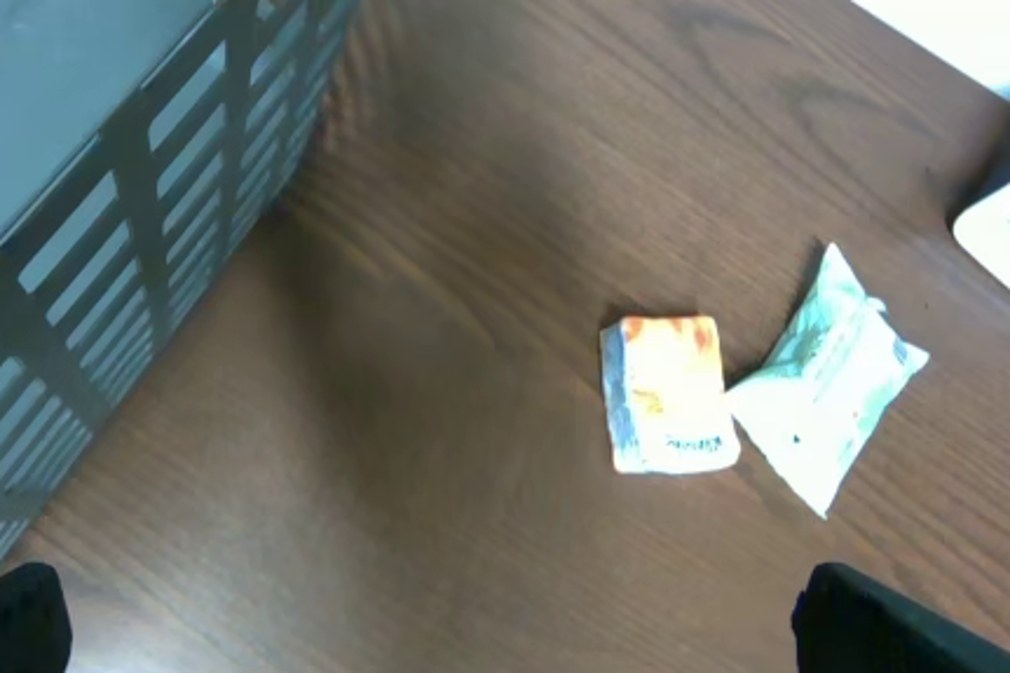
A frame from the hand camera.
Query: Suppose the image is cut in two down the middle and only the left piece is saved. Is the yellow snack packet at column 662, row 350 in the saved piece?
Result: No.
Query: With col = 1 - int(2 * x / width), which index would the yellow snack packet at column 662, row 350 get, column 1 or column 0?
Result: Column 0.
